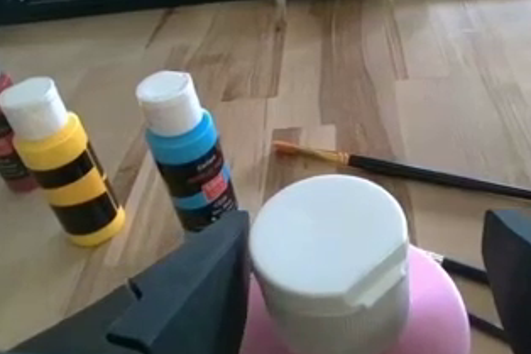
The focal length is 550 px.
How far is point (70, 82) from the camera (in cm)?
47.0
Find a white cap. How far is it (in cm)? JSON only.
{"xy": [332, 227], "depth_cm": 9.2}
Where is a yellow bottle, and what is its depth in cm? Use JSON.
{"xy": [53, 144], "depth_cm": 27.4}
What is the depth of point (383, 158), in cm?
34.7
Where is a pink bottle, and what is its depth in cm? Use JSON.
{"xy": [354, 353], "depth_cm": 9.3}
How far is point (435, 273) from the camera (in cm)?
11.3
